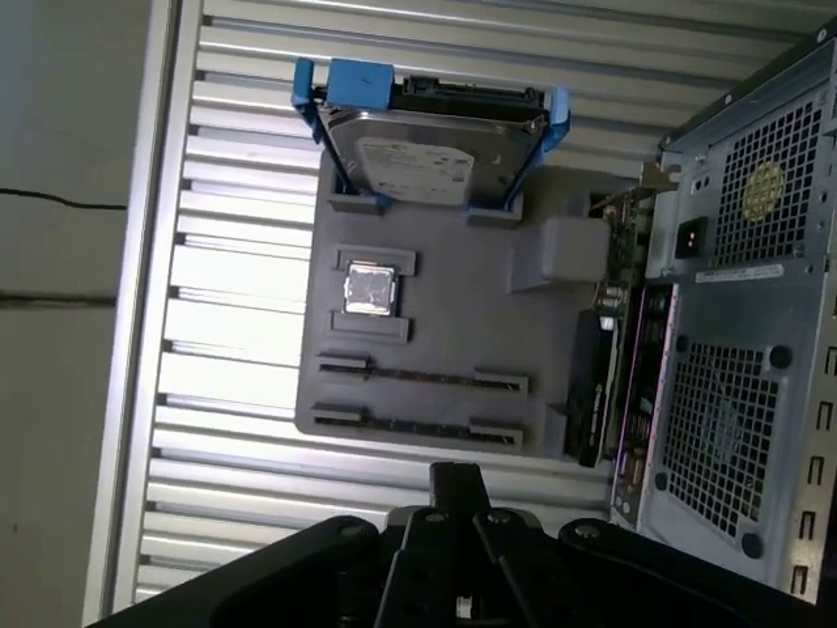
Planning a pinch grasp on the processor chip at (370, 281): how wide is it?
The processor chip at (370, 281) has a width of 0.034 meters.
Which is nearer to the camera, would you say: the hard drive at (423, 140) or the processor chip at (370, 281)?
Between the processor chip at (370, 281) and the hard drive at (423, 140), the nearer to the camera turns out to be the hard drive.
